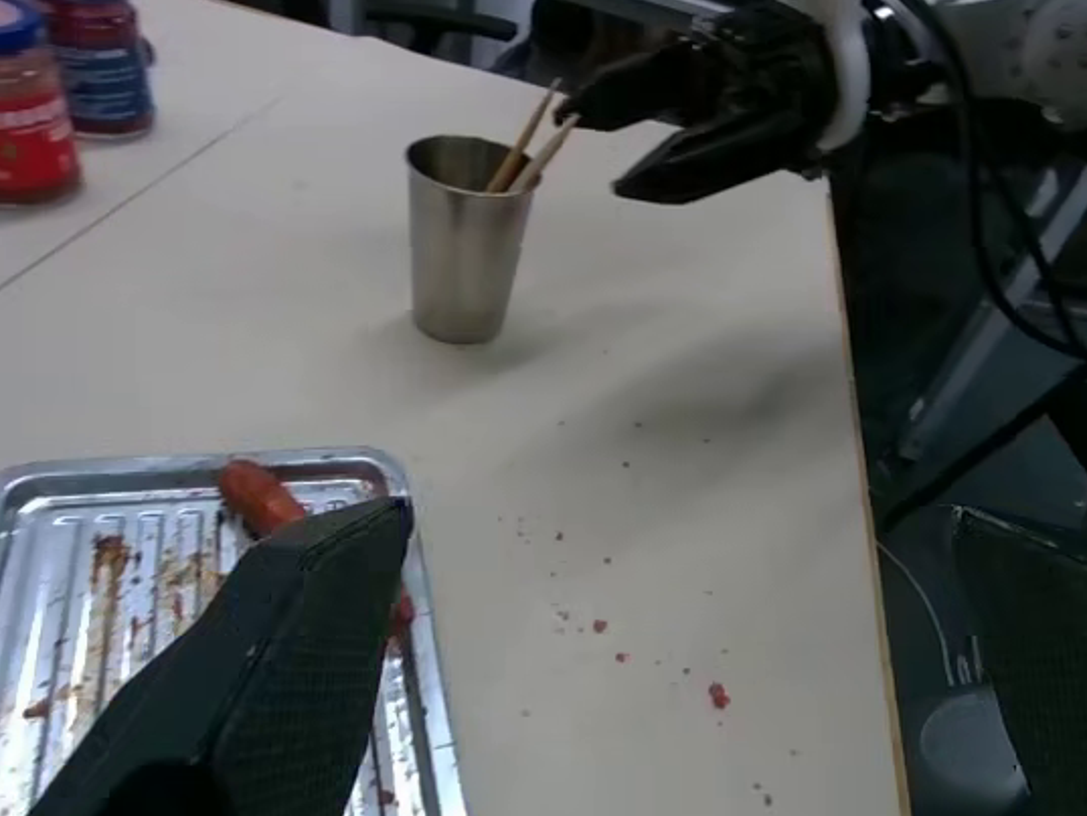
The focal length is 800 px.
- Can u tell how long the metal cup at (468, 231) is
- About 9.8 cm.
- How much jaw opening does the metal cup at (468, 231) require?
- About 5.1 cm.
